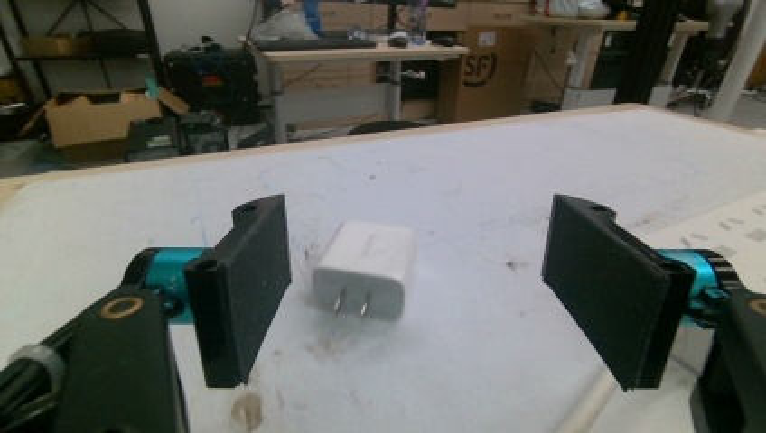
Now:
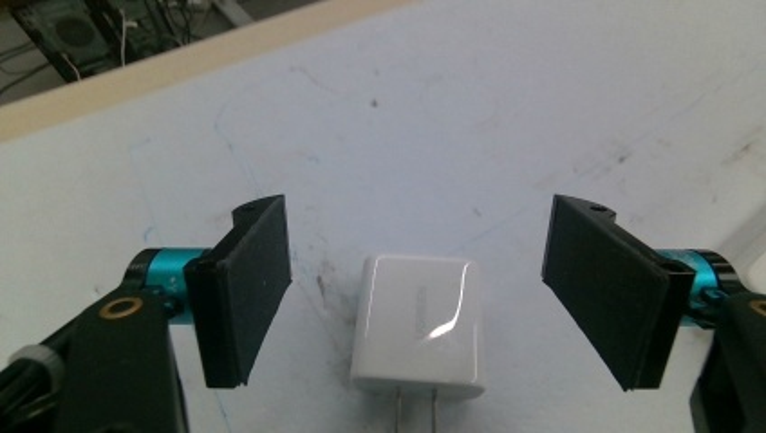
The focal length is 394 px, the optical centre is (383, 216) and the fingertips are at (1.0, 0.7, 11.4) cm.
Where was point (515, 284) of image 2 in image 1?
[450, 270]
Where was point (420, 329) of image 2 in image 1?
[365, 253]
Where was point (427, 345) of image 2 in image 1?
[367, 260]
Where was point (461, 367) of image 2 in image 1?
[387, 270]
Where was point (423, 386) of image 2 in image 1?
[361, 291]
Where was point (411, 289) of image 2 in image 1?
[364, 235]
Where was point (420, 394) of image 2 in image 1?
[358, 304]
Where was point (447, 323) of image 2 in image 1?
[384, 252]
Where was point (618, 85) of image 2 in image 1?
[554, 184]
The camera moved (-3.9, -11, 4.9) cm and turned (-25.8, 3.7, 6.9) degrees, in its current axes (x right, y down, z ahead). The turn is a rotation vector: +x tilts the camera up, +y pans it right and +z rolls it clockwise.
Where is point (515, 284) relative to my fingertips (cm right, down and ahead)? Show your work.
In image 1: (450, 270)
Lens distortion: small
Corrected for the turn = (450, 270) rotated by (25.8, -3.7, -6.9) degrees = (421, 81)
Shift in y = 81 - 284 = -203 px
Pixels from centre = 81 - 216 = -135 px
Depth = (focal length * move down - pixels from centre * move ahead) / shift = (394 * (-11) - (-135) * 4.9) / (-203) = (-4334 - (-661.5)) / (-203) = -3672.5 / (-203) = 18.1 cm
Right of the camera = (x - centre x) * depth / focal length = (515 - 383) * 18.1 / 394 = 6.1 cm
Down from the camera = (y - centre y) * depth / focal length = (284 - 216) * 18.1 / 394 = 3.1 cm
From the fingertips = (right, down, depth) - fingertips = (6.1, 3.1, 18.1) - (1.0, 0.7, 11.4) = (5.1, 2.4, 6.7) cm
Would the fingertips close on that exact spot? no
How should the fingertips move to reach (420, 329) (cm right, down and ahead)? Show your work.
In image 1: (365, 253)
Lens distortion: small
Corrected for the turn = (365, 253) rotated by (25.8, -3.7, -6.9) degrees = (331, 73)
Shift in y = 73 - 329 = -256 px
Pixels from centre = 73 - 216 = -143 px
Depth = (focal length * move down - pixels from centre * move ahead) / shift = (394 * (-11) - (-143) * 4.9) / (-256) = (-4334 - (-700.7)) / (-256) = -3633.3 / (-256) = 14.2 cm
Right of the camera = (x - centre x) * depth / focal length = (420 - 383) * 14.2 / 394 = 1.3 cm
Down from the camera = (y - centre y) * depth / focal length = (329 - 216) * 14.2 / 394 = 4.1 cm
From the fingertips = (right, down, depth) - fingertips = (1.3, 4.1, 14.2) - (1.0, 0.7, 11.4) = (0.3, 3.4, 2.8) cm
Would the fingertips close on that exact spot? no
